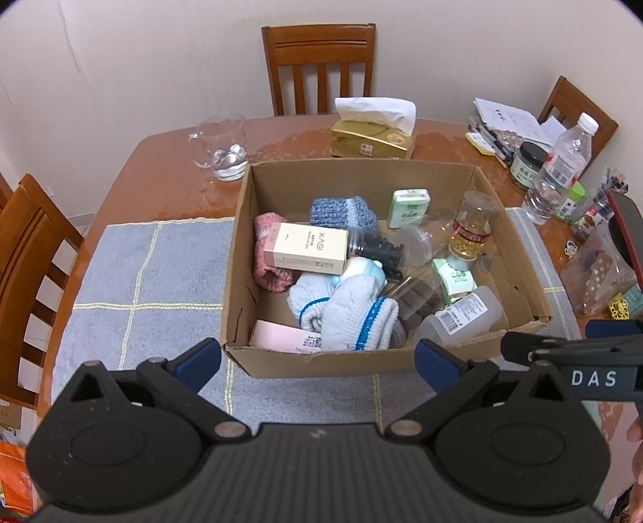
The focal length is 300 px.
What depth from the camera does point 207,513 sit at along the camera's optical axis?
34mm

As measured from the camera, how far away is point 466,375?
0.268 ft

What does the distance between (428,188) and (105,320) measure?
460 mm

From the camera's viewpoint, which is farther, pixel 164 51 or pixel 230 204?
pixel 164 51

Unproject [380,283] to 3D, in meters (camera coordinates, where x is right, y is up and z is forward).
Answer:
(0.062, -0.012, 0.288)

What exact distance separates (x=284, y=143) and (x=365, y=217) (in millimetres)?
275

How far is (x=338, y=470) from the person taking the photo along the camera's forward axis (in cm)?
4.7

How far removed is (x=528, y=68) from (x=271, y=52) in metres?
1.052

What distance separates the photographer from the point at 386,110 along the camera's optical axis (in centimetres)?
40.6

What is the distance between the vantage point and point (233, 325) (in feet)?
0.754

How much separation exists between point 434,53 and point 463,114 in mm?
317

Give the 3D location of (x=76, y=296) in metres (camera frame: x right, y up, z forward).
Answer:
(-0.365, -0.039, 0.342)

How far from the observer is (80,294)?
1.123ft

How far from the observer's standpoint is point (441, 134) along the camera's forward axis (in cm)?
55.6

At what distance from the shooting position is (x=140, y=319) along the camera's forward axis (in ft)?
1.070

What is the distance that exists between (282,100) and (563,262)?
975mm

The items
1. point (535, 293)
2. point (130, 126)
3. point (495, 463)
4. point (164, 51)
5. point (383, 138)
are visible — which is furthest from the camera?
point (130, 126)

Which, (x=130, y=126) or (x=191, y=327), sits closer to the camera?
(x=191, y=327)

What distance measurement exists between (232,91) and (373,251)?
99.2 centimetres

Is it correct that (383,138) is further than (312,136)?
No

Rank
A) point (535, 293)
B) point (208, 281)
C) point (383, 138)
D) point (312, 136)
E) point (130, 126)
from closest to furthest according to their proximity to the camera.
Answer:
point (535, 293) < point (208, 281) < point (383, 138) < point (312, 136) < point (130, 126)

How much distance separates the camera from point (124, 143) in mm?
1059

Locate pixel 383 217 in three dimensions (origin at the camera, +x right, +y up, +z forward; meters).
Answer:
(0.090, 0.074, 0.399)
